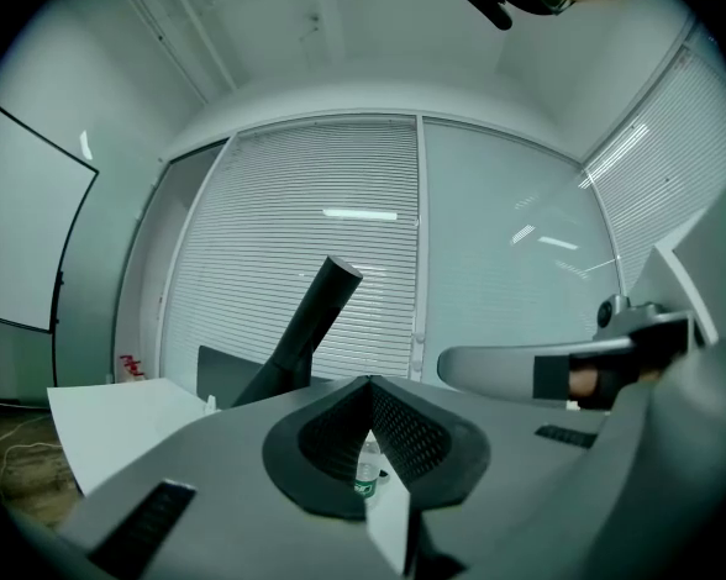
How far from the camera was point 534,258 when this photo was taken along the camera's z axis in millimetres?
627

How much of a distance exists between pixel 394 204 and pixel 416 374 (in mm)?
654

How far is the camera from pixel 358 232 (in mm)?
709

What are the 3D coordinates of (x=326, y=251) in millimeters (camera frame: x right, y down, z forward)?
(-141, -150, 702)

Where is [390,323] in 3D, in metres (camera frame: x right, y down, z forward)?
(0.096, 0.119, 0.637)

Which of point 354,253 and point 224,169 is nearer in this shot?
point 354,253

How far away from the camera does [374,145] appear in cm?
79.7

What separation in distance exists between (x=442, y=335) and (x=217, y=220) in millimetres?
1147

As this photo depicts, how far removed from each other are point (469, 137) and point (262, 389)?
52.04 inches

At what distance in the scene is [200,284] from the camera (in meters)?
0.71

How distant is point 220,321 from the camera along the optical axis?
2.215ft

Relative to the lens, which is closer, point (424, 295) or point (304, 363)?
point (304, 363)

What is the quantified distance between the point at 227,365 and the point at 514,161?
1.69 metres

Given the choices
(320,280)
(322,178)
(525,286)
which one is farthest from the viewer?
(322,178)

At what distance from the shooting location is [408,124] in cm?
81.4

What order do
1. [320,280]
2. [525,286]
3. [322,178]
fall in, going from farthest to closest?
[322,178] → [525,286] → [320,280]

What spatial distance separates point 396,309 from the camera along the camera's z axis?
64.6cm

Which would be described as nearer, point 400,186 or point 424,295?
point 424,295

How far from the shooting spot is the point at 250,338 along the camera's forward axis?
2.146 feet

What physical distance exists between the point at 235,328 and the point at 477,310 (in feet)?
3.08

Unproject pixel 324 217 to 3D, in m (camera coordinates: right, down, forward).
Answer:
(-0.161, -0.299, 0.732)

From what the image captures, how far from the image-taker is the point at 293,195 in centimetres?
76.7

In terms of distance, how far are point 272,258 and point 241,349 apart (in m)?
0.39
